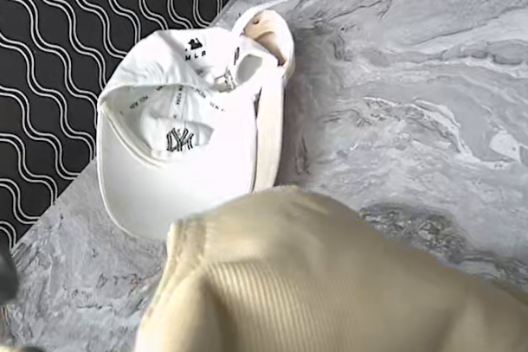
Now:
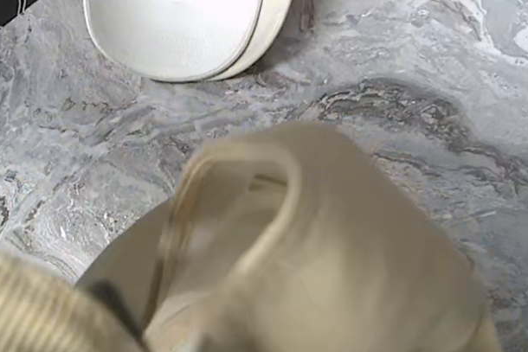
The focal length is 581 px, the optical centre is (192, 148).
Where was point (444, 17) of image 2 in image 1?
[423, 137]
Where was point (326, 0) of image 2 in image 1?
[316, 140]
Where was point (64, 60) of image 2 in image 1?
[94, 240]
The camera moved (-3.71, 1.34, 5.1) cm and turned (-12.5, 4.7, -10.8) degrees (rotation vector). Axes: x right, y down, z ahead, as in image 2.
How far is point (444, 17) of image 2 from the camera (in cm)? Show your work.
Match in image 1: (423, 137)
Lens distortion: small, but non-square pixels can throw off triangulation
Depth by eye ~ 51.5 cm
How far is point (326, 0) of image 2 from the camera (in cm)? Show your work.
Match in image 1: (316, 140)
Lens distortion: small, but non-square pixels can throw off triangulation
Depth by eye ~ 56.8 cm
